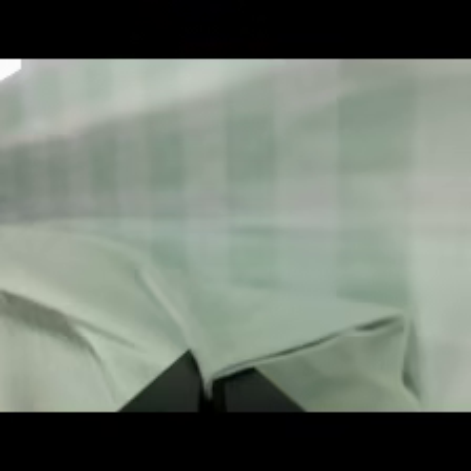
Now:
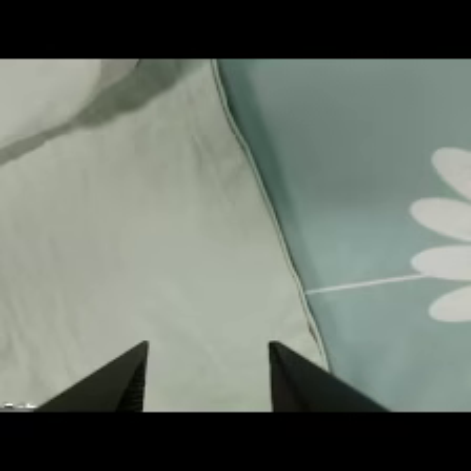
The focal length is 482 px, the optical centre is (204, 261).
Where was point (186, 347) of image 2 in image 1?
out of view
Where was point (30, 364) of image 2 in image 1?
out of view
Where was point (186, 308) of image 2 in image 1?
out of view
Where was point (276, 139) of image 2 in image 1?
out of view
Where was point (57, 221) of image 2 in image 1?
out of view
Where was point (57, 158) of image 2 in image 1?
out of view
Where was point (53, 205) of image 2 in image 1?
out of view
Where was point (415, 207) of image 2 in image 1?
out of view
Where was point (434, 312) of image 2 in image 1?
out of view
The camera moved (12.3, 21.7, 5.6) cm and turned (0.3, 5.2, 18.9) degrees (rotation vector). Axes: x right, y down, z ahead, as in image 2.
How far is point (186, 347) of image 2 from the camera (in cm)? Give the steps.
In image 1: out of view, so can't triangulate
Estimated depth ≈ 29.2 cm
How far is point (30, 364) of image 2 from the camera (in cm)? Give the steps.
In image 1: out of view, so can't triangulate
Estimated depth ≈ 39.8 cm
